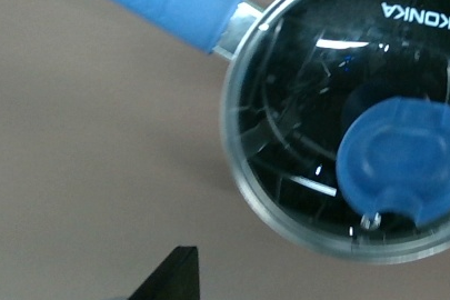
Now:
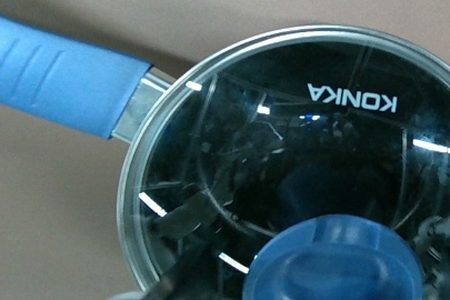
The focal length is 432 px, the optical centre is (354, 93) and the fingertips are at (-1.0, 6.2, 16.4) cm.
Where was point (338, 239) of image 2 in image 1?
[409, 119]
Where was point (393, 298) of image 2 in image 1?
out of view
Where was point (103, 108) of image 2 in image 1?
[212, 24]
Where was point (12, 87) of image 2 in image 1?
[148, 1]
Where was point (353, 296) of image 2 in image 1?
[420, 169]
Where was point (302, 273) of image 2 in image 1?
[380, 149]
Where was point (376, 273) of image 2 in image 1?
[438, 151]
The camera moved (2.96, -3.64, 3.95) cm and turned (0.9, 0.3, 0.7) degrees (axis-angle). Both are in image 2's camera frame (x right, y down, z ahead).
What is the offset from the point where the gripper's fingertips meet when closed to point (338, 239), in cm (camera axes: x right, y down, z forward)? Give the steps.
Same point in image 1: (409, 119)
Lens distortion: small
Corrected for the turn = (409, 119) rotated by (-0.9, -0.3, -0.7) degrees = (407, 125)
Parallax in y = 125 - 239 = -114 px
Pixels from centre = 125 - 93 = 32 px
Depth = (focal length · move down - pixels from centre · move ahead) / parallax = (432 · (-3.64) - 32 · 3.95) / (-114) = (-1572.48 - 126.4) / (-114) = -1698.88 / (-114) = 14.9 cm
Right of the camera = (x - centre x) · depth / focal length = (338 - 354) · 14.9 / 432 = -0.6 cm
Down from the camera = (y - centre y) · depth / focal length = (239 - 93) · 14.9 / 432 = 5.0 cm
Offset = (right, down, depth) - fingertips = (-0.6, 5.0, 14.9) - (-1.0, 6.2, 16.4) = (0.4, -1.2, -1.5) cm
If I closed now, would that point be between the fingertips? maybe
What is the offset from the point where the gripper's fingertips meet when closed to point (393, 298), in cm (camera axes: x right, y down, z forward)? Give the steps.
Same point in image 1: out of view, so can't triangulate
Depth by eye ≈ 15.1 cm
Right of the camera = (x - centre x) · depth / focal length = (393 - 354) · 15.1 / 432 = 1.4 cm
Down from the camera = (y - centre y) · depth / focal length = (298 - 93) · 15.1 / 432 = 7.2 cm
Offset = (right, down, depth) - fingertips = (1.4, 7.2, 15.1) - (-1.0, 6.2, 16.4) = (2.4, 1.0, -1.3) cm
If I closed now, would that point be between the fingertips? maybe
